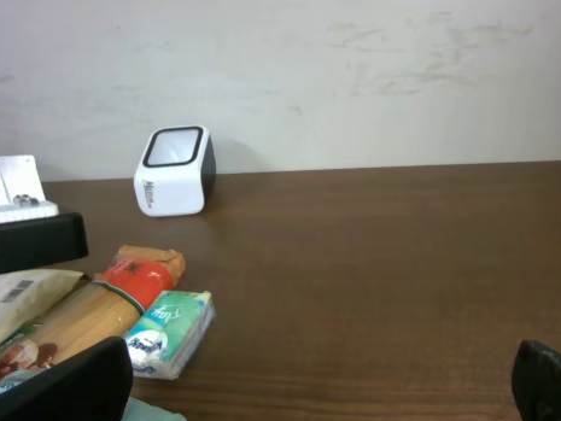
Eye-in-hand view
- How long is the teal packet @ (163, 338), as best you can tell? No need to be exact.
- Approximately 3 in.
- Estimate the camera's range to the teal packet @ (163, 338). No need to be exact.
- 12 in from the camera.
